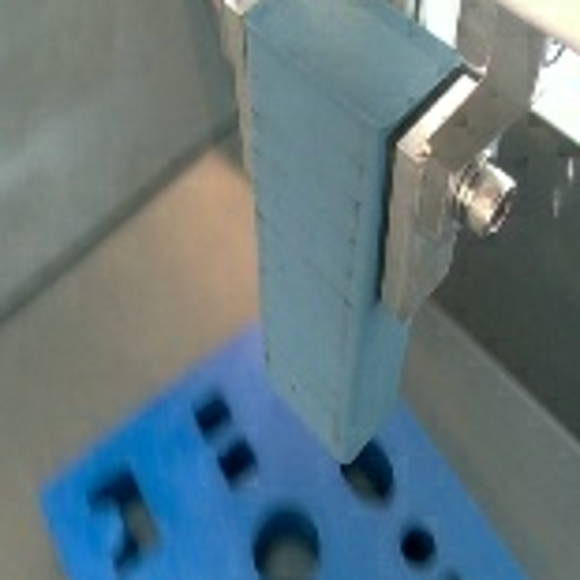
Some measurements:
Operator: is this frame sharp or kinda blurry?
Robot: Fairly blurry and low-res.
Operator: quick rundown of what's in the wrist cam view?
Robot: A metal gripper is holding a long grey-blue rectangular block, pointing down. Below it is a bright blue board with round, square and irregular cutouts, sitting on a brownish-grey surface. There are grey panels or walls around the edges.
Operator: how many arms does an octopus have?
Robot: Eight.
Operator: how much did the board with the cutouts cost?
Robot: Can't tell that from a photo.
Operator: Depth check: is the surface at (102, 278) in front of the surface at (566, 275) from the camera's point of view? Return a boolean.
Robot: false
